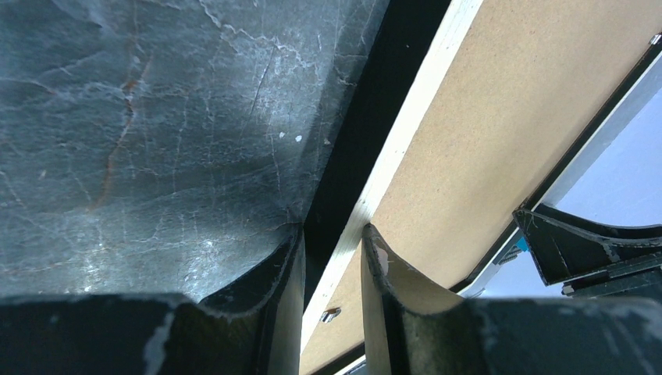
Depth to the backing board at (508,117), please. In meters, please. ~0.212 m.
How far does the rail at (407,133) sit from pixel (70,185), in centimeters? ~9.9 cm.
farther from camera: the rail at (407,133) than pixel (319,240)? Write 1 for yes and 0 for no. 0
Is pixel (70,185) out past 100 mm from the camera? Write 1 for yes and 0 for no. 0
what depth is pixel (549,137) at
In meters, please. ~0.299 m.
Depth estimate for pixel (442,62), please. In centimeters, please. ~10.9 cm.
